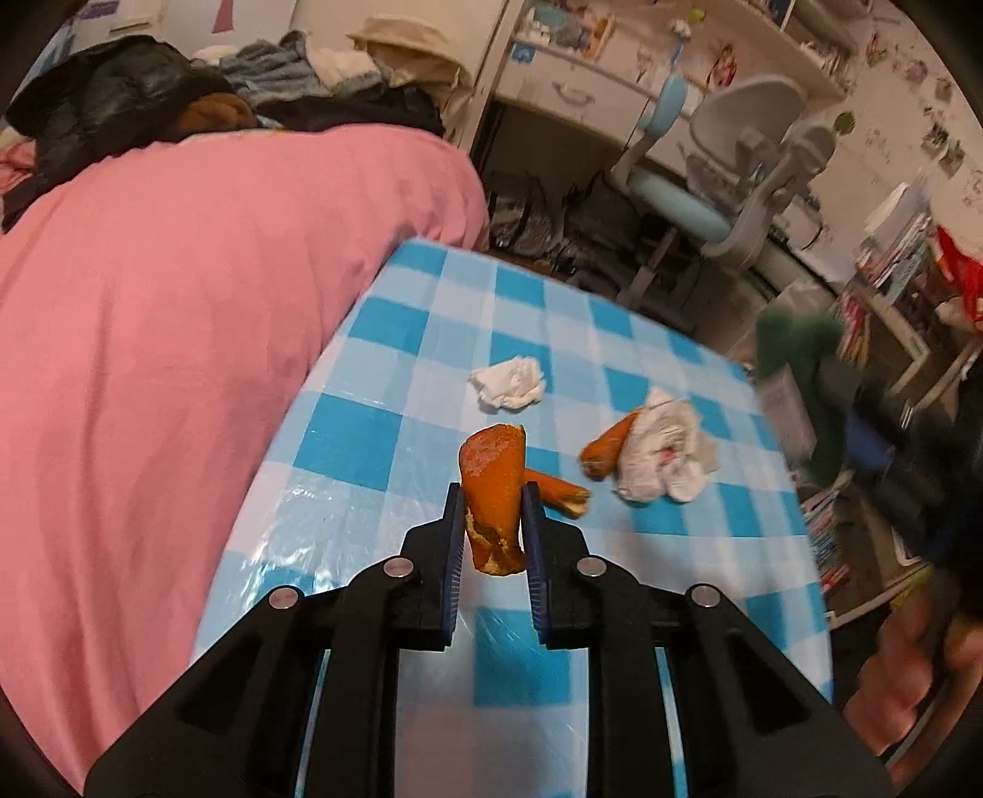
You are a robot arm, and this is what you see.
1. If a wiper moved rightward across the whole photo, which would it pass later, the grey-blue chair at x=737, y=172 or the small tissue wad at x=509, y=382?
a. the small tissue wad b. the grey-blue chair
b
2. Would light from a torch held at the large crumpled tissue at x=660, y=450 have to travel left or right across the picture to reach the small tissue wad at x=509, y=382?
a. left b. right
a
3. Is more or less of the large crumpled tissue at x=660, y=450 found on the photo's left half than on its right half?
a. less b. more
a
